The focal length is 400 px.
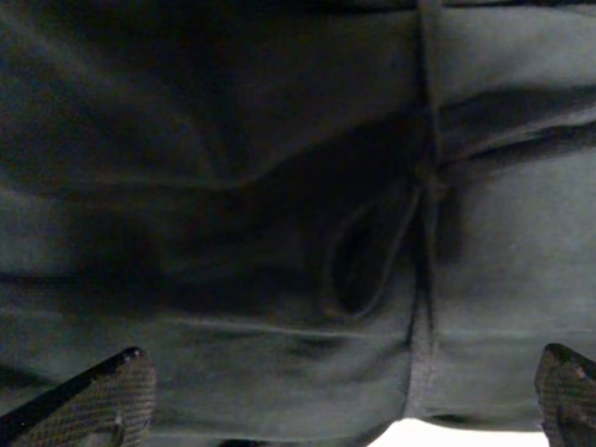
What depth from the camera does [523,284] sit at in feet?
0.55

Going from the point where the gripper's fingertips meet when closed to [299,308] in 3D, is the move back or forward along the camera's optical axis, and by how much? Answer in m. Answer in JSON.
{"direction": "forward", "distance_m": 0.065}

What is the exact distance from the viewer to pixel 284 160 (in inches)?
6.32

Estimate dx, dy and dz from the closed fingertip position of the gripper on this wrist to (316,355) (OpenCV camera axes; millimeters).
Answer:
(0, 21, 74)

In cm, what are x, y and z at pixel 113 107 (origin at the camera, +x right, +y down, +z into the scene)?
(-6.7, -4.2, 15.3)

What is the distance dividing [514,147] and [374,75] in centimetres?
6.7

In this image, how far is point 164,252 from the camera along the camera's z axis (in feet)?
0.53

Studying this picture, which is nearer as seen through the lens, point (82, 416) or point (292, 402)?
point (82, 416)

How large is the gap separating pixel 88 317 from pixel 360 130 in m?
0.13

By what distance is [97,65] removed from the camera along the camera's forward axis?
0.494ft

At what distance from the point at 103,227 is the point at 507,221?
0.535 feet

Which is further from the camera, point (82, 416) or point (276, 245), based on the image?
point (276, 245)

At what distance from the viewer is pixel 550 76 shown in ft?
0.53

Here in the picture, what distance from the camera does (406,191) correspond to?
0.525ft

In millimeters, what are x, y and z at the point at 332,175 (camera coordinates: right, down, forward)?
(14, -19, 162)

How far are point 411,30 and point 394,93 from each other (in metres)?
0.03

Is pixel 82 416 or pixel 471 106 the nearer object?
pixel 82 416

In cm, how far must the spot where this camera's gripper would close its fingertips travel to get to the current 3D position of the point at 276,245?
7.4

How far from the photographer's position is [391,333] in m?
0.17

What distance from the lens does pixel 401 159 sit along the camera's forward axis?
0.16 metres

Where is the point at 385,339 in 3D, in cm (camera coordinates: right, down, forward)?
(3.7, 4.9, 16.6)

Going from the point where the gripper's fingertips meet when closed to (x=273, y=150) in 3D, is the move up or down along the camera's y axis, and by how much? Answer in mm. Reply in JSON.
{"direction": "up", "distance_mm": 62}

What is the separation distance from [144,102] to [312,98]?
0.06 m

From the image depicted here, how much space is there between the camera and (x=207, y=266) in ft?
0.53

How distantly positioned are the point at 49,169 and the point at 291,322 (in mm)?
104
